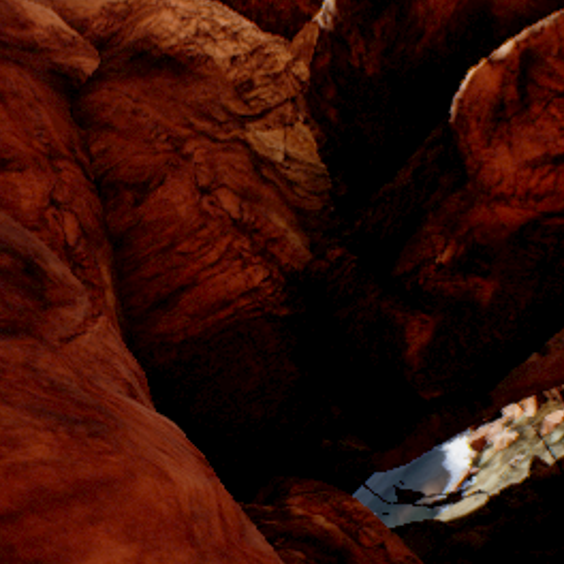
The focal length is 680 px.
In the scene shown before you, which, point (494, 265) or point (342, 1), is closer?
point (494, 265)

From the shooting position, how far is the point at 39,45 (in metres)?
22.4

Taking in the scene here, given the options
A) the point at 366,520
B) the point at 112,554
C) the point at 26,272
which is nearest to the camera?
the point at 112,554

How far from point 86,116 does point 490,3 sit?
11067 mm

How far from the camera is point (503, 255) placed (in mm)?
16871

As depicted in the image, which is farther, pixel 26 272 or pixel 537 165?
pixel 537 165

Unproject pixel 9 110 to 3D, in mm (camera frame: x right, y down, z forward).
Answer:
(-7487, -4632, 18668)

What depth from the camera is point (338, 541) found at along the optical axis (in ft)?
51.5

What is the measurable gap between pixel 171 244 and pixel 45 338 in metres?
9.53

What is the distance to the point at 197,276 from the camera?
20.0 metres

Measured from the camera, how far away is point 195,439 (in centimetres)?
2145

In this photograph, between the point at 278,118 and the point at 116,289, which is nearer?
the point at 116,289

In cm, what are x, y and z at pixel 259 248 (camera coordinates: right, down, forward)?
(-78, -87, 2105)

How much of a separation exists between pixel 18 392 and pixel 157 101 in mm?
15394

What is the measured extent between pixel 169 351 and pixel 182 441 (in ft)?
32.7

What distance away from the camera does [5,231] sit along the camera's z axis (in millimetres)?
12738

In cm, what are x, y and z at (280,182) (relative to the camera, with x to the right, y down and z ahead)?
(-20, -308, 2355)

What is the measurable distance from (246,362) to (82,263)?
5549mm

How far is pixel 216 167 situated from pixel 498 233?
8.91 meters

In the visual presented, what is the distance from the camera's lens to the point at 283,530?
15886 mm

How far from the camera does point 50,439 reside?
7.57 meters

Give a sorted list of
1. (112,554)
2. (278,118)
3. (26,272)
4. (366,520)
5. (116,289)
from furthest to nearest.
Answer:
(278,118)
(116,289)
(366,520)
(26,272)
(112,554)

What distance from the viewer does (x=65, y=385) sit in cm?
939
